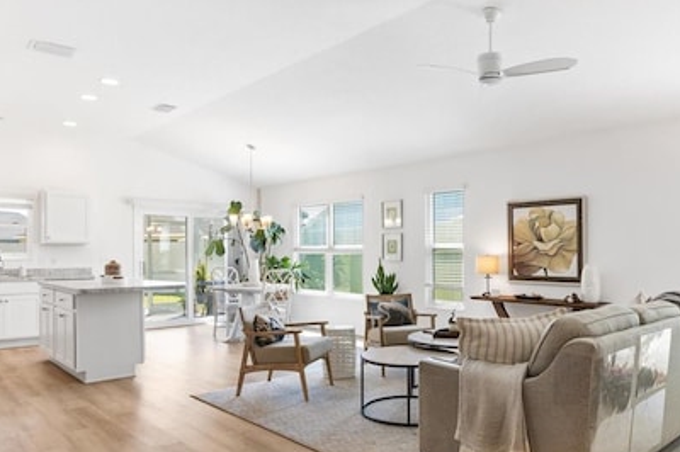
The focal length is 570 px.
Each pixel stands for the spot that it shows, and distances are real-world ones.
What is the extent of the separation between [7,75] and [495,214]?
17.3 ft

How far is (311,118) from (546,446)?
5063 millimetres

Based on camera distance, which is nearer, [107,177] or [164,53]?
[164,53]

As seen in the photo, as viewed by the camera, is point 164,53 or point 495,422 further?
point 164,53

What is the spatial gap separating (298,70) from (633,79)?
3.01 meters

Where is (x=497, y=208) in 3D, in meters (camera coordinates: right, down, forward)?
(1.82, -0.20, 6.47)

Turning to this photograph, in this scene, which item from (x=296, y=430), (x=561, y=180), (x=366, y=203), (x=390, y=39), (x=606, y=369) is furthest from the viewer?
(x=366, y=203)

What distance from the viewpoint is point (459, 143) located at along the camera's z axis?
21.5ft

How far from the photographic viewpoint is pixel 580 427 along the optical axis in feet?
7.63

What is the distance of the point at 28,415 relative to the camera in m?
4.32

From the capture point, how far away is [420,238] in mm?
7357

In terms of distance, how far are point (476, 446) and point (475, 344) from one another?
48cm

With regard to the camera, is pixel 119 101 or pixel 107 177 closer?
pixel 119 101

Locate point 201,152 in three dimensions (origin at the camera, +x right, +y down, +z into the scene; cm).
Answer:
(-212, -113, 904)

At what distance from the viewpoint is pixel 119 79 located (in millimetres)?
6016

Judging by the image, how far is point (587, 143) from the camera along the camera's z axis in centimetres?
563

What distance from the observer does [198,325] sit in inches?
369

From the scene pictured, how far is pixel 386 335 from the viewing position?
5.49 meters

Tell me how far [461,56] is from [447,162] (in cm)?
247

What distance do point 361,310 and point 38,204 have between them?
15.5 ft

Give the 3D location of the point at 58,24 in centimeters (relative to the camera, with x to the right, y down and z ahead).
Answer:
(-215, -154, 463)

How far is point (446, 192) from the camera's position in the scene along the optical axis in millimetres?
7140

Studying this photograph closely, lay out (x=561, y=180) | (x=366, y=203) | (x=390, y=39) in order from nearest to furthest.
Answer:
1. (x=390, y=39)
2. (x=561, y=180)
3. (x=366, y=203)
